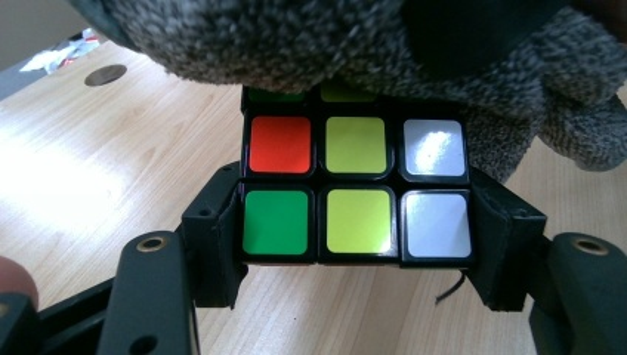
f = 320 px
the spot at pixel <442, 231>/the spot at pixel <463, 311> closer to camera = The spot at pixel <442, 231>.
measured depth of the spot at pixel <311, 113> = 88 mm.
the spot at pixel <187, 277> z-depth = 61 mm.
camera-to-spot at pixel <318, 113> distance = 88 mm.
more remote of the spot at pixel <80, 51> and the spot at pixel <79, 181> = The spot at pixel <80, 51>.
